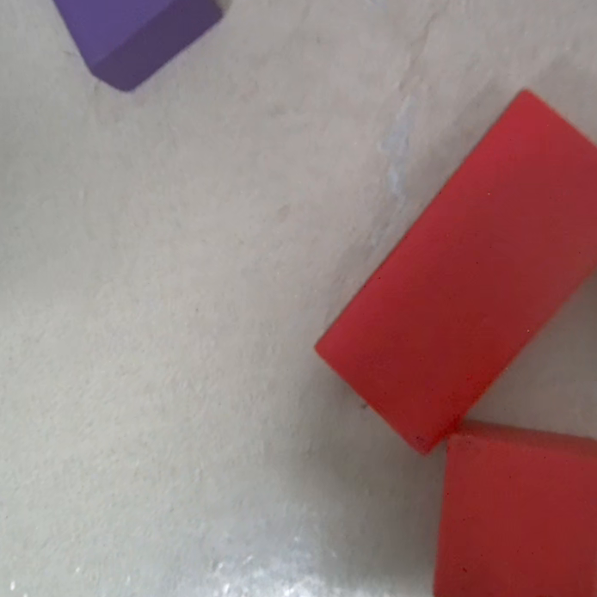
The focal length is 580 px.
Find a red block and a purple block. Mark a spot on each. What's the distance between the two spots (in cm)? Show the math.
Red block: pixel (537, 206), depth ≈ 10.6 cm
Purple block: pixel (135, 2), depth ≈ 12.2 cm
Gap in the image plane ≈ 9.0 cm
Depth gap = 12.2 - 10.6 = 1.6 cm
Distance = √(gap in the image plane² + depth gap²) = √(9.0² + 1.6²) = 9.1 cm
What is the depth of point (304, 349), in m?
0.132
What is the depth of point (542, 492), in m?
0.107
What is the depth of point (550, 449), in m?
0.107
